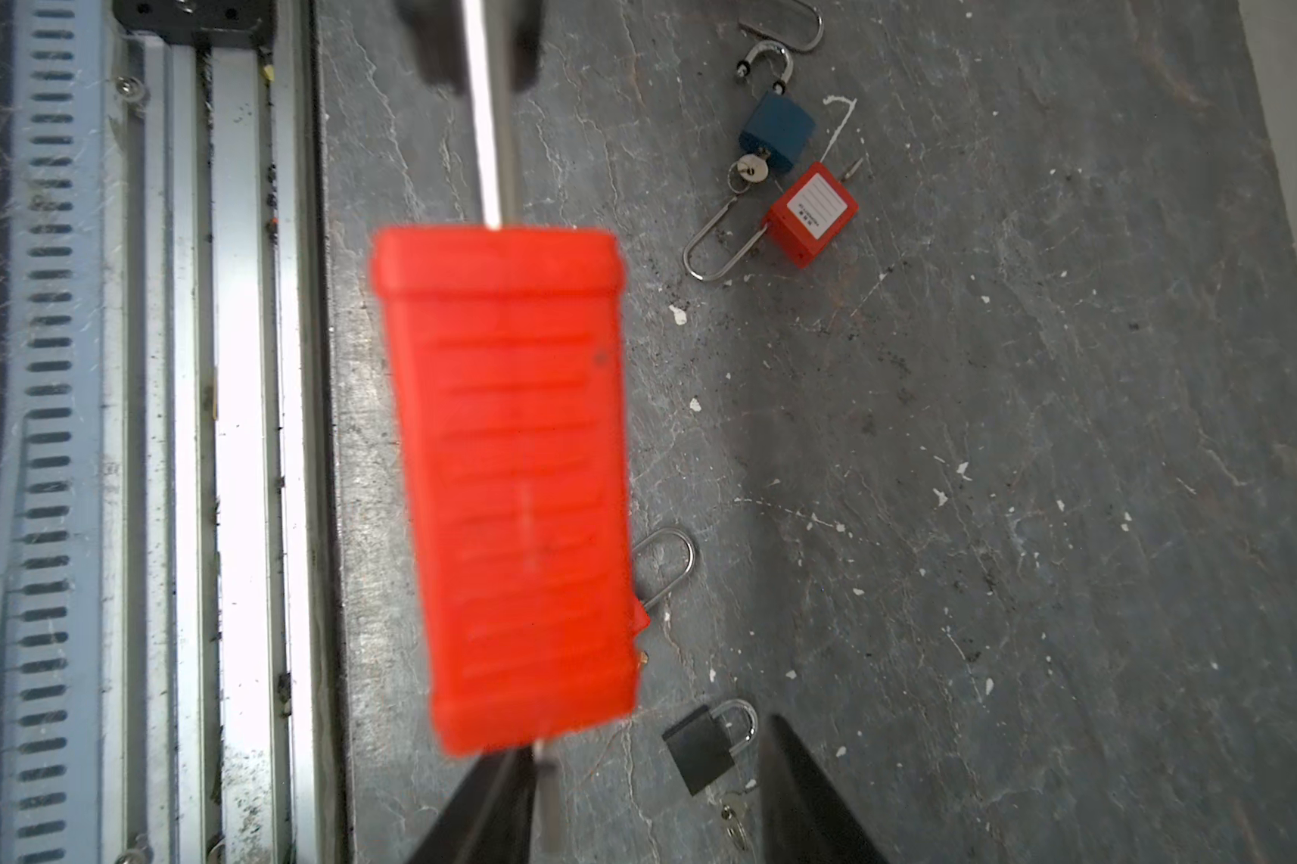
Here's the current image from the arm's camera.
To set a block down between the red padlock near (512, 479) and the blue padlock near (777, 129) in the image, which side of the red padlock near (512, 479) should it go on, right or left? Answer in JSON.
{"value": "right"}
Which of the key near (550, 803) or the blue padlock near (777, 129) leaves more empty space between itself and the top of the image? Answer in JSON.
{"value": "the key"}
Which way, right or left in the camera's view, would the key near (550, 803) move if kicked on the side turned away from the blue padlock near (777, 129)? Answer in JSON.
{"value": "right"}
Would the key near (550, 803) need a longer hook than the blue padlock near (777, 129) to pull it in to the camera? Answer in JSON.
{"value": "no"}
Moving straight from the camera at a steady speed, which of the blue padlock near (777, 129) or the key near (550, 803) would be reached later? Answer in JSON.
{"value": "the blue padlock"}
